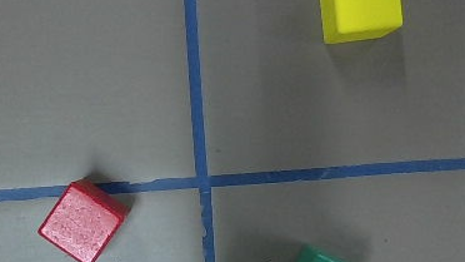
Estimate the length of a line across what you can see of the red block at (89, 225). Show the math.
Physical span ≈ 4.7 cm
Endpoints: (58, 203), (109, 239)
Span in pixels = √((109 − 58)² + (239 − 203)²) = 62 px
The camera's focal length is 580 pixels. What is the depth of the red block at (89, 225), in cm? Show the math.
Depth = focal length × physical span ÷ span in pixels = 580 × 4.7 ÷ 62 = 44.0 cm
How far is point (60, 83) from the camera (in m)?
0.480
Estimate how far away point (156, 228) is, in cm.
49.3
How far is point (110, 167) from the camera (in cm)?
48.7
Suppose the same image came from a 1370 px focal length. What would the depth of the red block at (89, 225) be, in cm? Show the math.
Depth = focal length × physical span ÷ span in pixels = 1370 × 4.7 ÷ 62 = 103.9 cm
